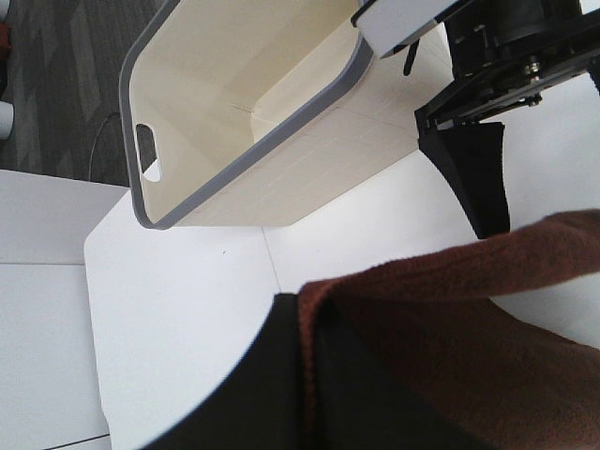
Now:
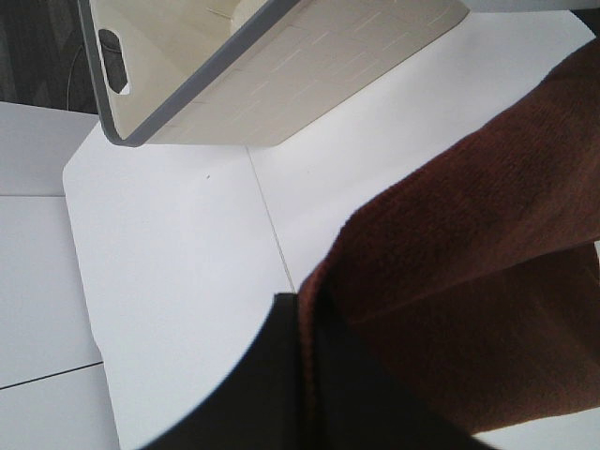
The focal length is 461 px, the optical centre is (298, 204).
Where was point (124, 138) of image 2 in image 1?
[154, 222]
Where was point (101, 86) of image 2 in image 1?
[135, 173]
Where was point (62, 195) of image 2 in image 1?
[82, 264]
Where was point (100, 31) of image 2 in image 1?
[138, 126]
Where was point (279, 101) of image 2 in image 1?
[293, 190]
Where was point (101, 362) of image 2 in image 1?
[108, 434]
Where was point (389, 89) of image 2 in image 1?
[392, 181]
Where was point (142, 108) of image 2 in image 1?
[170, 193]
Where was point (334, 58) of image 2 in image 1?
[342, 157]
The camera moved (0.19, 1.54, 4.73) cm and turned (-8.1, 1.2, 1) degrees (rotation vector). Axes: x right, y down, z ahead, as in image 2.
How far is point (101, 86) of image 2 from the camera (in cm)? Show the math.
Same point in image 1: (135, 173)
Lens distortion: small
With the camera's turn undone = (135, 173) rotated by (8.1, -1.2, -1) degrees = (120, 109)
Disparity in y = 109 - 86 = 23 px
Pixels from centre = 109 - 204 = -95 px
Depth = (focal length * move down - pixels from centre * move ahead) / disparity = (461 * 1.54 - (-95) * 4.73) / 23 = (709.94 - (-449.35)) / 23 = 1159.29 / 23 = 50.4 cm
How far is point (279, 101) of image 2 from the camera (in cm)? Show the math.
Same point in image 1: (293, 190)
Lens distortion: small
With the camera's turn undone = (293, 190) rotated by (8.1, -1.2, -1) degrees = (282, 124)
Disparity in y = 124 - 101 = 23 px
Pixels from centre = 124 - 204 = -80 px
Depth = (focal length * move down - pixels from centre * move ahead) / disparity = (461 * 1.54 - (-80) * 4.73) / 23 = (709.94 - (-378.4)) / 23 = 1088.34 / 23 = 47.3 cm
